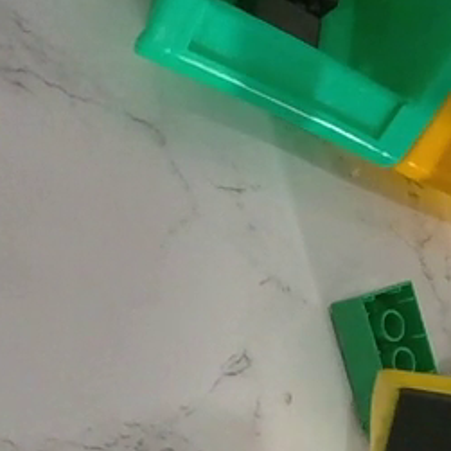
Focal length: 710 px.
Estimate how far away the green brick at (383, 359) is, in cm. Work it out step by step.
True size ≈ 3.7 cm
Edges: (348, 370), (431, 346)
Size in pixels = √((431 - 348)² + (370 - 346)²) = 86 px
Depth = focal length · true size / size in pixels = 710 · 3.7 / 86 = 30.5 cm
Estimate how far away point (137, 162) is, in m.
0.266
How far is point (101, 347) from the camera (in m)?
0.245
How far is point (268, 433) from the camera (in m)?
0.275
